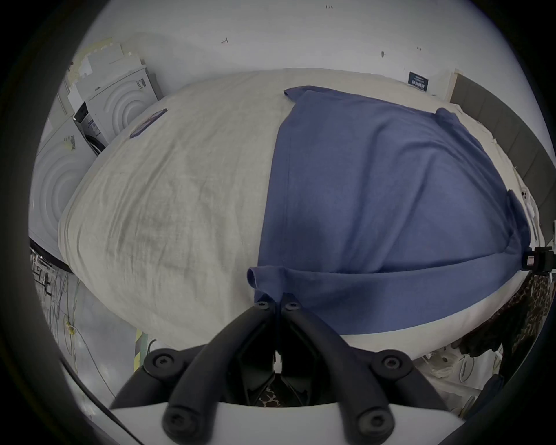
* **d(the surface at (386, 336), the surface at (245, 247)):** 5 inches
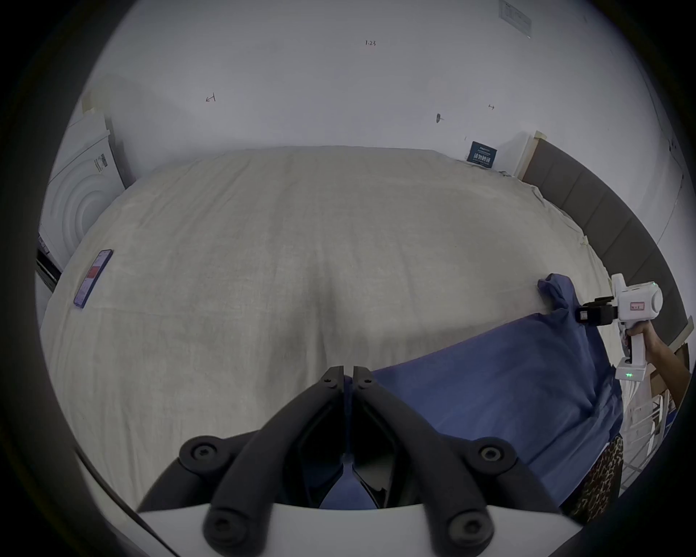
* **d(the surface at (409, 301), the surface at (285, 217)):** 10 inches
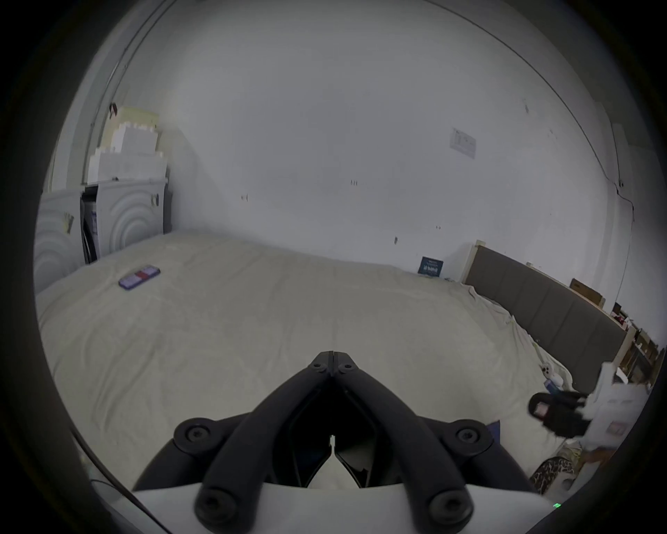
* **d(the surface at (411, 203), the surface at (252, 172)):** 39 inches
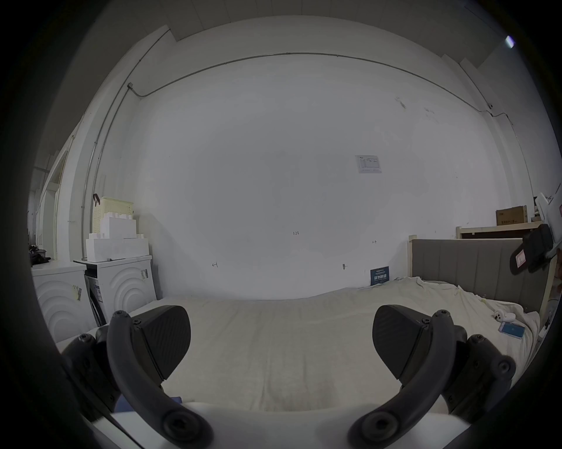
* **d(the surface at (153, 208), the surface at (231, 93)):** 55 inches
